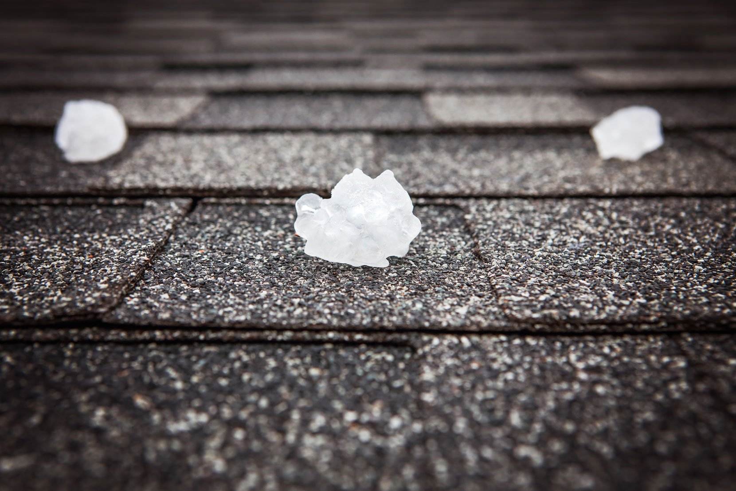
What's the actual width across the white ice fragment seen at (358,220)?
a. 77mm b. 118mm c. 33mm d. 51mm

d

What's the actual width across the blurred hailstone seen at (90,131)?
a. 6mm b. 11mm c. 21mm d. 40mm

d

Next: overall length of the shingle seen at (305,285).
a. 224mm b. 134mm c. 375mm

b

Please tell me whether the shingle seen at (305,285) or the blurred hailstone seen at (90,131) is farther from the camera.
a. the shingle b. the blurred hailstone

b

